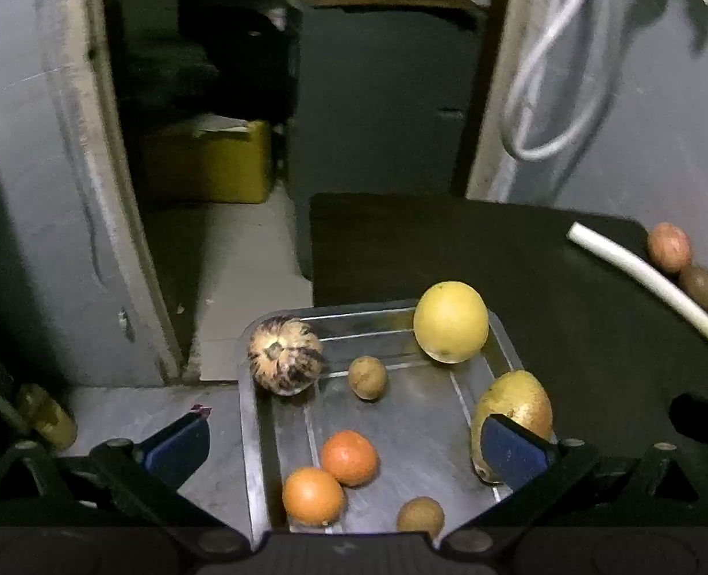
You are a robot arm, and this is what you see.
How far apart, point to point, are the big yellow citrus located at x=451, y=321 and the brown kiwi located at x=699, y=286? 35.1 centimeters
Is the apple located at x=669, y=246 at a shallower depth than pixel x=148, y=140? Yes
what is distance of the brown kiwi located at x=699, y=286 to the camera 38.2 centimeters
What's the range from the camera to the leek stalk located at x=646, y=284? 41.2 centimeters
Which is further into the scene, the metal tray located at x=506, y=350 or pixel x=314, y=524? The metal tray located at x=506, y=350
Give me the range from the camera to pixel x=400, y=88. 101.7 centimeters
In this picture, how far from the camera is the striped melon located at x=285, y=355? 26.6 centimeters
